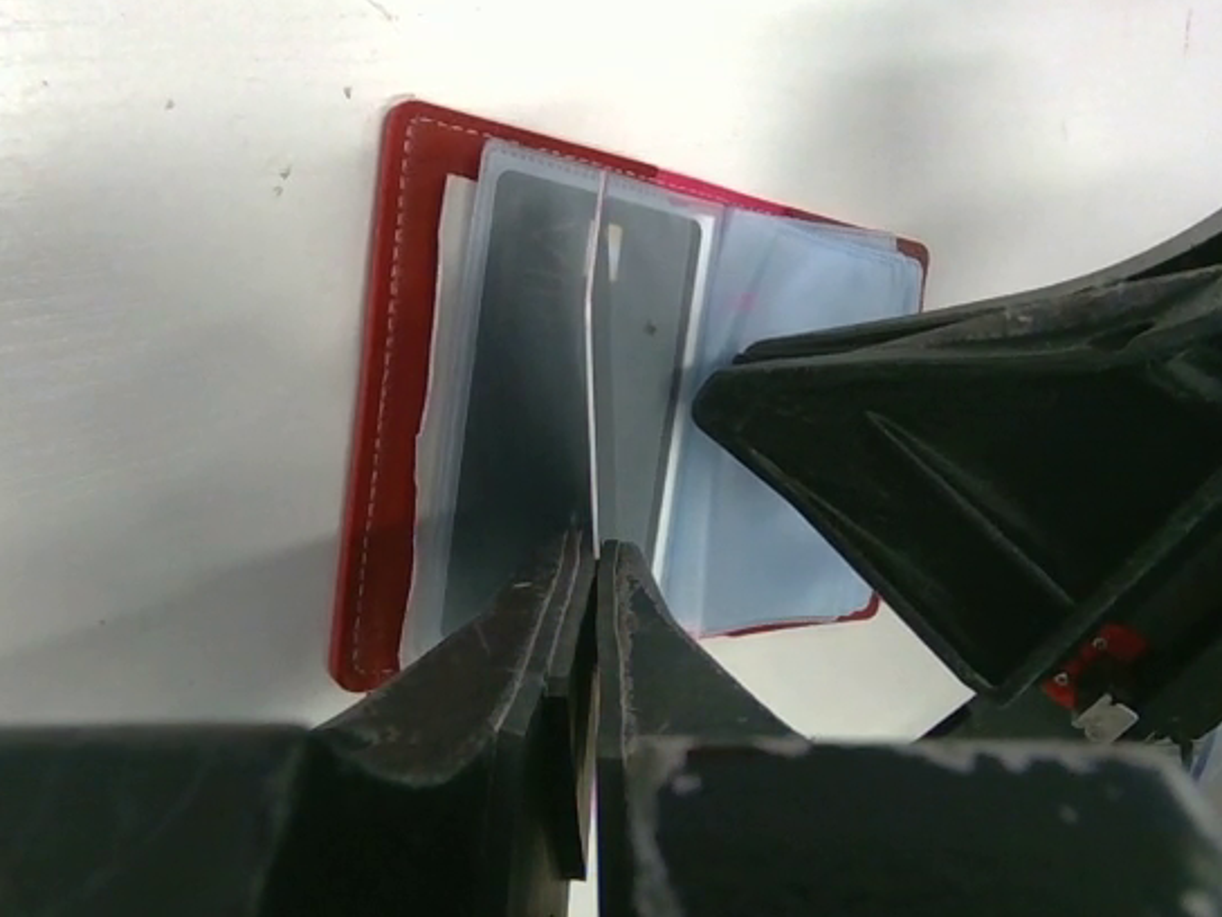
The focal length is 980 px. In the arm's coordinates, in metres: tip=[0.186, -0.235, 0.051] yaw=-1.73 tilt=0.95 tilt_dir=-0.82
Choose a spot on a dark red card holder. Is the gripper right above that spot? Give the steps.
Dark red card holder: pixel (434, 138)
Where the gripper would land: (465, 506)
Offset right in the picture ~ -0.001 m
Offset up in the picture ~ 0.065 m
Picture right, in the arm's axes = (cos(yaw), sin(yaw)) = (cos(-1.73), sin(-1.73)) = (-0.159, -0.987)
Picture up, in the arm's axes = (-sin(yaw), cos(yaw)) = (0.987, -0.159)
Move = offset right * picture right + offset up * picture up = -0.001 * (-0.159, -0.987) + 0.065 * (0.987, -0.159) = (0.064, -0.009) m
New position = tip + move = (0.186, -0.235) + (0.064, -0.009) = (0.250, -0.244) m
Distance to move = sqrt(0.064**2 + (-0.009)**2) = 0.065 m
Lined up (within 0.02 m)? 0.065 >= 0.02, so no
